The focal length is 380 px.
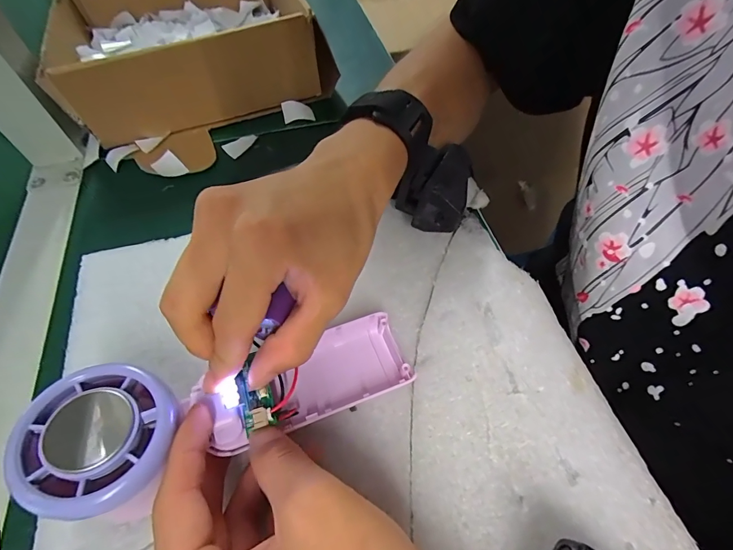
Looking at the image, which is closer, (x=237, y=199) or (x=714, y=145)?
(x=237, y=199)

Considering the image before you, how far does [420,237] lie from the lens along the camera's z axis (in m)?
0.26

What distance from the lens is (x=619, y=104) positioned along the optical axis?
0.20 meters

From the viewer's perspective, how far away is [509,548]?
0.536 feet

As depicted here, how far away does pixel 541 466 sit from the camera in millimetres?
180

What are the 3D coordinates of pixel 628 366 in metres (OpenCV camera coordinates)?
(0.159, 0.056, 0.229)

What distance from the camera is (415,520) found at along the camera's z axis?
0.17 metres

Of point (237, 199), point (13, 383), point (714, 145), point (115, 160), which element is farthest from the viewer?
point (115, 160)

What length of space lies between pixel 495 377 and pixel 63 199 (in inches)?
13.46

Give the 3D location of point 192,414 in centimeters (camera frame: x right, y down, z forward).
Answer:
(-7.4, 5.9, 16.2)

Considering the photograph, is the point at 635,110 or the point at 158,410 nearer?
the point at 158,410

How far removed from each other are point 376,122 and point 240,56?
0.16 meters

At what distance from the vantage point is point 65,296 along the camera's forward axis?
246mm

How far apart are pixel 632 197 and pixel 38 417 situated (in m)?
0.29

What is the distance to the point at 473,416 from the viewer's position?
19.4 centimetres

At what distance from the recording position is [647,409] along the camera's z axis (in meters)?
0.22

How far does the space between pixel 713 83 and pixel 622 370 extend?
15.8 cm

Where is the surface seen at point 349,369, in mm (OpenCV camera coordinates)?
(-9, 52, 209)

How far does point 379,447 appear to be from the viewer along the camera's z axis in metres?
0.19

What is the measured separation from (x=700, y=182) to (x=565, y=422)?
13.7 cm

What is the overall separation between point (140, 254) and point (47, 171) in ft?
0.48

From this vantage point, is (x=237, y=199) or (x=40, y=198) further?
(x=40, y=198)

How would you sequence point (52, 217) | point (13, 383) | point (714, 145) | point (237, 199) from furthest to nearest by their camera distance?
point (52, 217), point (13, 383), point (714, 145), point (237, 199)
